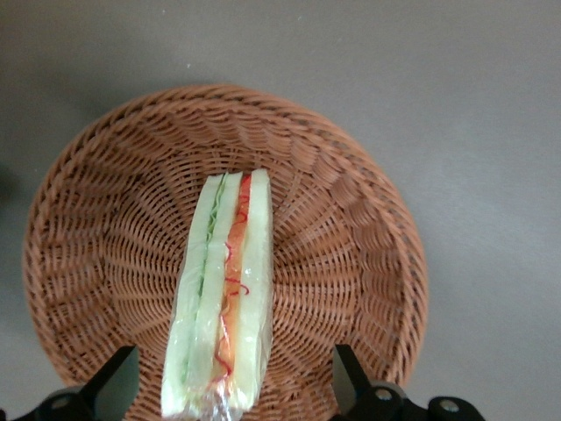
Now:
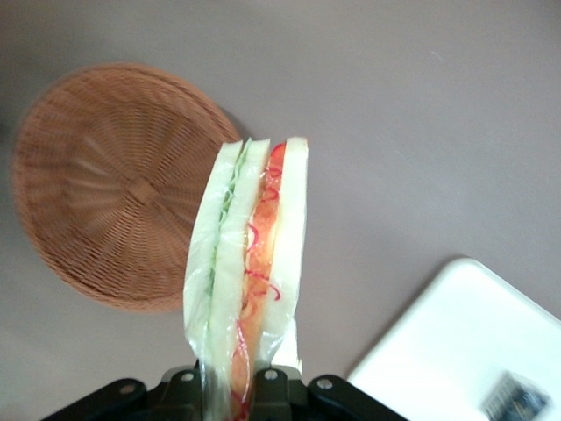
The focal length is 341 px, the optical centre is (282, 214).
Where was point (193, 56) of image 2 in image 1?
[315, 69]
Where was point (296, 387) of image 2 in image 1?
on the gripper
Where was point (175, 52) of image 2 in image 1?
[286, 62]
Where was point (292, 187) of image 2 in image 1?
moved
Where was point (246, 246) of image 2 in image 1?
moved
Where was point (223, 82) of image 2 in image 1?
[362, 111]
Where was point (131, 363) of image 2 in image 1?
out of view
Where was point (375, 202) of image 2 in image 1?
out of view
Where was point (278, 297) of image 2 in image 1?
moved
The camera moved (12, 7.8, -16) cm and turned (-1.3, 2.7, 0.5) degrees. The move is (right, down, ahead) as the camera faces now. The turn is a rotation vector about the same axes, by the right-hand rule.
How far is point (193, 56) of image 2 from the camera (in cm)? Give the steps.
Same point in image 1: (315, 69)
Lens distortion: small
Without the rotation = (315, 69) rotated by (1.3, -2.7, -0.5) degrees = (298, 60)
Parallax in x = 298 - 193 = 105 px
Pixels from centre = 298 - 282 = 16 px
Depth = (focal length · move right - pixels from centre · move ahead) / parallax = (341 · 12 - 16 · (-16)) / 105 = (4092 - (-256)) / 105 = 4348 / 105 = 41.4 cm
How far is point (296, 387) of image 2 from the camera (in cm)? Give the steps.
Same point in image 1: it moves with the camera, so can't triangulate
Estimated depth ≈ 11.4 cm
